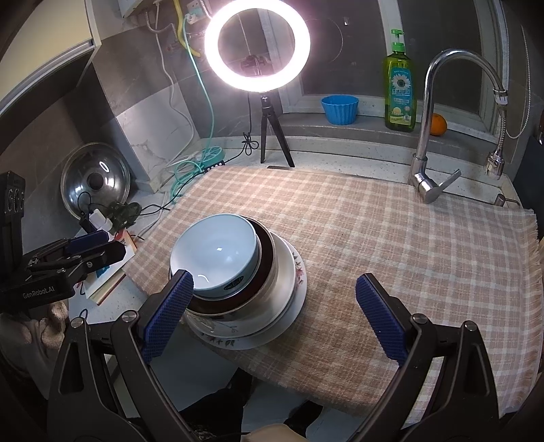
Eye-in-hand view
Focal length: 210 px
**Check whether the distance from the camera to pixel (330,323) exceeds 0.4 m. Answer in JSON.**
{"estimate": false}

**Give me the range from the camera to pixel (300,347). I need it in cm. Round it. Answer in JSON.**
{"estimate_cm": 24}

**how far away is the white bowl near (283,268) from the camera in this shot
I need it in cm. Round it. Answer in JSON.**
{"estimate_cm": 27}

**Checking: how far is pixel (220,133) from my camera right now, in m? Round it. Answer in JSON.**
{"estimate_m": 0.75}

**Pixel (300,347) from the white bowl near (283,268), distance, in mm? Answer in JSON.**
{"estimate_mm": 113}

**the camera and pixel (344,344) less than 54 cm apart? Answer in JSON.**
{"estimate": true}

